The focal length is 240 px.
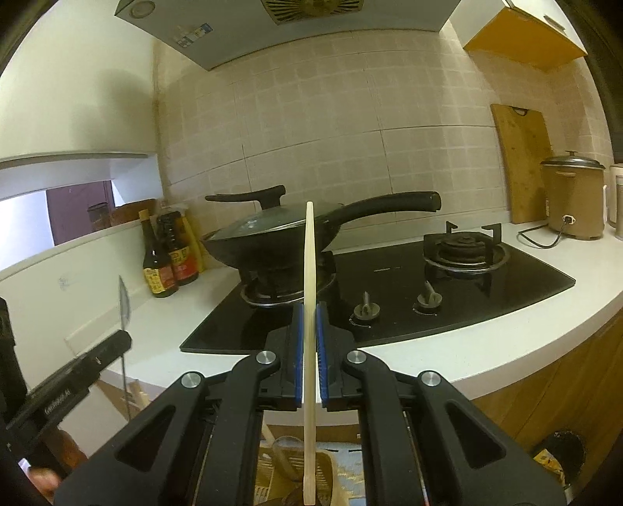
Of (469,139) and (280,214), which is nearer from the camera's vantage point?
(280,214)

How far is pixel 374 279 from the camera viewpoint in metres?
0.480

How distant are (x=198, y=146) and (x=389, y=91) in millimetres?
696

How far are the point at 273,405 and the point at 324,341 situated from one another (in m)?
0.033

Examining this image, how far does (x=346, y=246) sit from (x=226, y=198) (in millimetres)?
431

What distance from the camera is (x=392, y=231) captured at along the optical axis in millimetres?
758

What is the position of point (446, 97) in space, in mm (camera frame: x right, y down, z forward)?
(466, -535, 595)

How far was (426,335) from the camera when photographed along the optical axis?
11.09 inches

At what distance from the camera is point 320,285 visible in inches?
19.42

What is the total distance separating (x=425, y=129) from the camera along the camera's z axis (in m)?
0.645

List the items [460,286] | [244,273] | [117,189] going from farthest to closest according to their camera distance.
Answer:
[117,189] > [244,273] > [460,286]

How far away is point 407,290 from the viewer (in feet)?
1.326

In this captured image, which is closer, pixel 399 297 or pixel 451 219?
pixel 399 297

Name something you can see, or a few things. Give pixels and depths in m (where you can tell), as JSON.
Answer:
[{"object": "cutting board", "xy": [522, 160]}, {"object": "pale wooden stick", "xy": [310, 273], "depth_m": 0.133}, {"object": "woven basket", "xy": [331, 473]}, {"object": "lidded wok", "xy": [273, 241], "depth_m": 0.387}, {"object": "black hob", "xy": [467, 296], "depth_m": 0.330}, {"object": "sauce bottles", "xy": [165, 259], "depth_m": 0.641}]

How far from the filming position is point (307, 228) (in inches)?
5.63

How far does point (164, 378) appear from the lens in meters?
0.278

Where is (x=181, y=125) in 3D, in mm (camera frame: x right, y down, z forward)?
(-497, -494, 728)

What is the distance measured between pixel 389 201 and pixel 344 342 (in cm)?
24.8
